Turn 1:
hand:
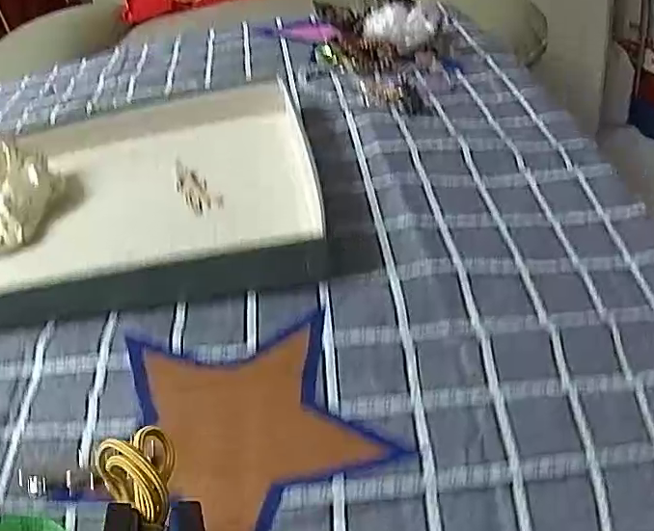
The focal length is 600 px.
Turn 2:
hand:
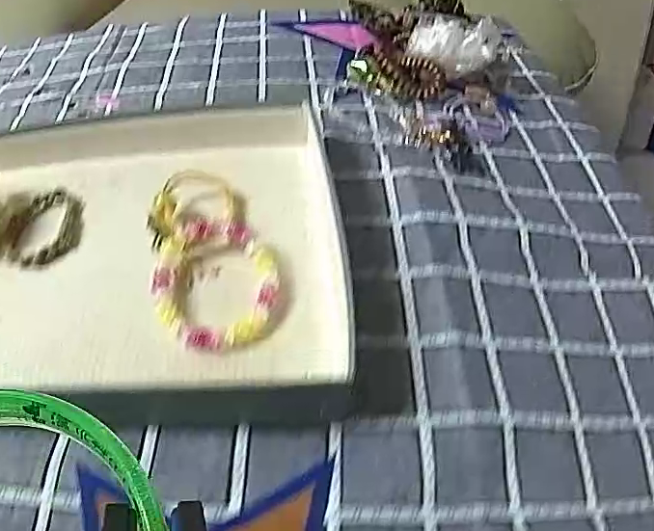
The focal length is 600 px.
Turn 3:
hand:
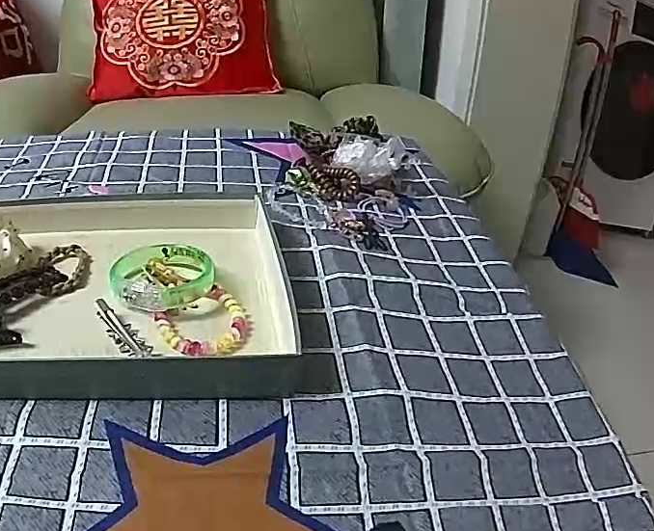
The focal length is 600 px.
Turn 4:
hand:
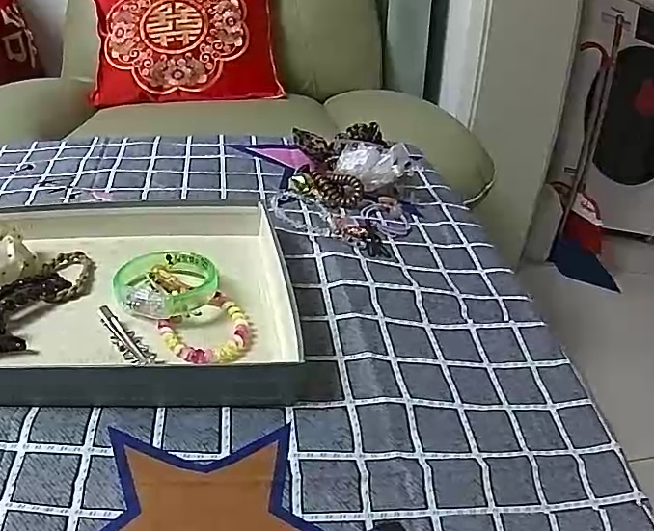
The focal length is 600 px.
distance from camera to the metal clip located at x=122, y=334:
380 mm
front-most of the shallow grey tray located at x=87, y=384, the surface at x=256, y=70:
The shallow grey tray located at x=87, y=384
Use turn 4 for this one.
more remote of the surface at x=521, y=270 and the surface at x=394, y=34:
The surface at x=521, y=270
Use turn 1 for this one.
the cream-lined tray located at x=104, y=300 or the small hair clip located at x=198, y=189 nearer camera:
The cream-lined tray
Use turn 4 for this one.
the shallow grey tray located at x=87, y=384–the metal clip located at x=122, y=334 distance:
67 mm
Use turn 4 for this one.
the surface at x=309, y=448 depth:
332 mm
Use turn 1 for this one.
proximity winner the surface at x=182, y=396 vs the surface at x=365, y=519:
The surface at x=365, y=519
